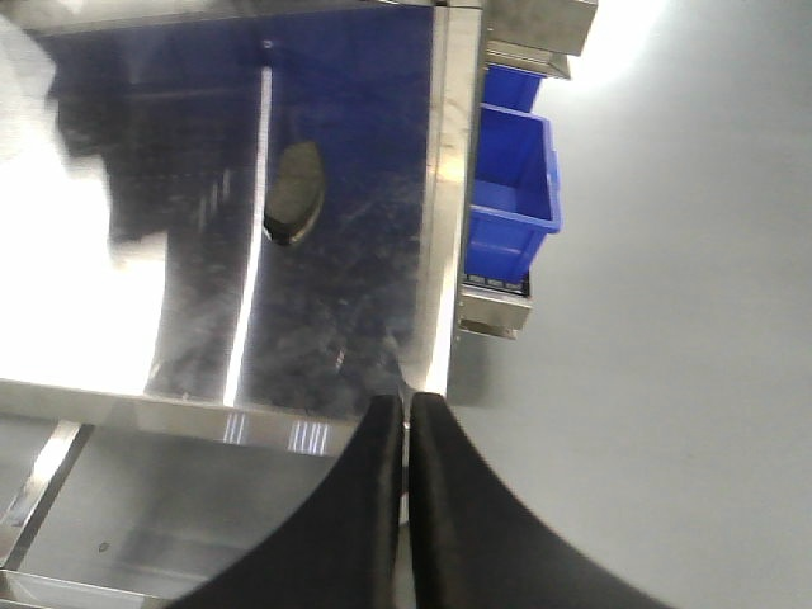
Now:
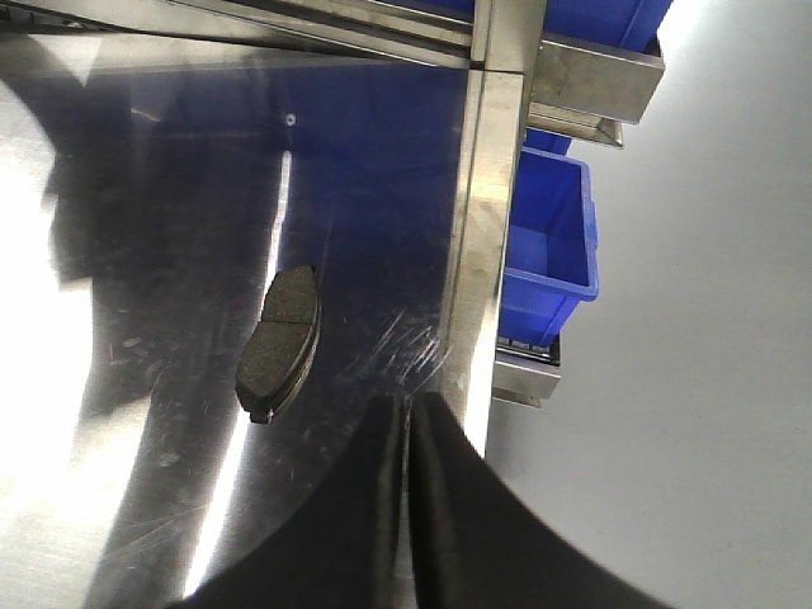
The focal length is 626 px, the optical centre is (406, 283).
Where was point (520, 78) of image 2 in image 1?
[478, 11]
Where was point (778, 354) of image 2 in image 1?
[728, 290]
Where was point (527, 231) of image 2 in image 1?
[497, 185]
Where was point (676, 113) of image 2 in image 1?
[632, 84]
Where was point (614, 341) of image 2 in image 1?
[580, 286]
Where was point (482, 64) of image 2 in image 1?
[445, 2]
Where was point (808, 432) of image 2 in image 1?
[757, 355]
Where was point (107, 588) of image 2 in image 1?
[181, 342]
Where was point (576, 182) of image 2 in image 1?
[539, 136]
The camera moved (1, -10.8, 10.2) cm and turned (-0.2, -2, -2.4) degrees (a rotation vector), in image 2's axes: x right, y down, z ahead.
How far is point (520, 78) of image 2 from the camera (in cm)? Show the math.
Match in image 1: (478, 11)
Lens distortion: small
Without the rotation = (478, 11) rotated by (0.2, 2, 2.4) degrees = (512, 11)
Disparity in y = 11 - 78 = -67 px
Pixels from centre = 11 - 283 = -272 px
Depth = (focal length * move down - pixels from centre * move ahead) / disparity = (626 * (-10.8) - (-272) * 10.2) / (-67) = (-6760.8 - (-2774.4)) / (-67) = -3986.4 / (-67) = 59.5 cm
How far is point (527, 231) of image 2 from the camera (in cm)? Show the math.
Match in image 1: (497, 185)
Lens distortion: small
Without the rotation = (497, 185) rotated by (0.2, 2, 2.4) degrees = (524, 187)
Disparity in y = 187 - 231 = -44 px
Pixels from centre = 187 - 283 = -96 px
Depth = (focal length * move down - pixels from centre * move ahead) / disparity = (626 * (-10.8) - (-96) * 10.2) / (-44) = (-6760.8 - (-979.2)) / (-44) = -5781.6 / (-44) = 131.4 cm
